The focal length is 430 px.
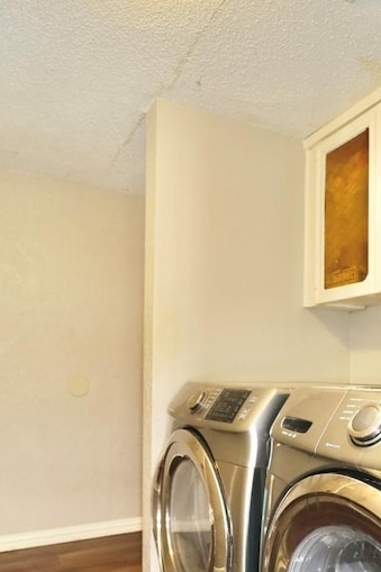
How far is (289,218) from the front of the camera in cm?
224

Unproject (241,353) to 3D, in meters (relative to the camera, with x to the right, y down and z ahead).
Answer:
(0.24, 0.33, 1.98)

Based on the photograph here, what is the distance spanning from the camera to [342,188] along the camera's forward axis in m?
2.11

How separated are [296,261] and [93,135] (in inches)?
46.7

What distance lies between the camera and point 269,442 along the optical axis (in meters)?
1.06

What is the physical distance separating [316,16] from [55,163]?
1.65m

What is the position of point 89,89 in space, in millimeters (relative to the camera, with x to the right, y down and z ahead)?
(-402, -765, 2030)

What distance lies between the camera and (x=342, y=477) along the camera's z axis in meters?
0.74

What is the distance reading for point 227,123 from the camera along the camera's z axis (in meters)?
2.19

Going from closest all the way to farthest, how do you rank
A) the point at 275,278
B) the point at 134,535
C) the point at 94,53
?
the point at 94,53
the point at 275,278
the point at 134,535

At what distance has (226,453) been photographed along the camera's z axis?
1.16 metres

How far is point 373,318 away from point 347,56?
1125 millimetres

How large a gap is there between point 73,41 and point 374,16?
1.01 meters

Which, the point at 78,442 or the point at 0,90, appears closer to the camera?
the point at 0,90

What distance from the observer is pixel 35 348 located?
267 cm

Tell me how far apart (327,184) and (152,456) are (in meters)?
1.54

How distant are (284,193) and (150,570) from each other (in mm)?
1872

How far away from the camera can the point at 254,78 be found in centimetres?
190

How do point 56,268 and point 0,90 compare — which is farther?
point 56,268

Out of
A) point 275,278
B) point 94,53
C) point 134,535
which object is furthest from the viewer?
point 134,535

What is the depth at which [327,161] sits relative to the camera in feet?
7.33

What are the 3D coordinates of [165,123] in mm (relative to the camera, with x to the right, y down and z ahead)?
(-93, -659, 2058)

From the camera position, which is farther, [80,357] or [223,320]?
[80,357]
